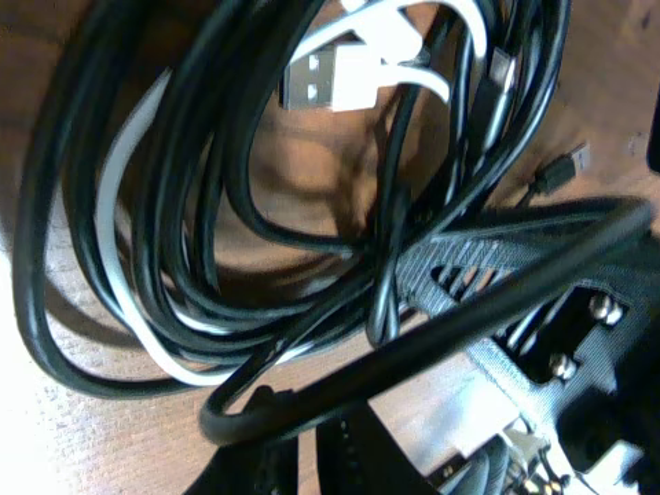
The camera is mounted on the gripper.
From the viewpoint of this photo, point column 404, row 447 is 39 cm away.
Looking through the camera, point column 415, row 90 is about 12 cm away.
From the viewpoint, point column 312, row 288 is farther than point column 234, row 77 by approximately 8 cm.
The real-world distance between point column 578, row 289 and point column 234, row 77 is approximately 11 cm.
In camera coordinates, point column 578, row 289 has a depth of 13 cm.
The camera sees point column 175, row 400 at a depth of 14 cm.
distance from point column 312, row 288 to point column 415, row 90 is roughly 7 cm
